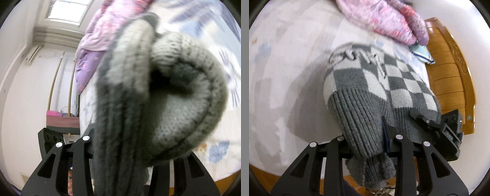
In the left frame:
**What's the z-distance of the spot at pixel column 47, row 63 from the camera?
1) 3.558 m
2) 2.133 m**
2) 2.133 m

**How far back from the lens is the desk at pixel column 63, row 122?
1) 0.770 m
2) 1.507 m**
2) 1.507 m

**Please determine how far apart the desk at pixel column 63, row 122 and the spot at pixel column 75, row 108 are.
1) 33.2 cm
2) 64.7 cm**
2) 64.7 cm

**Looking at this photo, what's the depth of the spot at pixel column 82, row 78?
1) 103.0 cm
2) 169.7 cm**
1) 103.0 cm

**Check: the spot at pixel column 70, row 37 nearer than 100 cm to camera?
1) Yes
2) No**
2) No

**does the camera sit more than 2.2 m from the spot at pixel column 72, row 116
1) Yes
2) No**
2) No

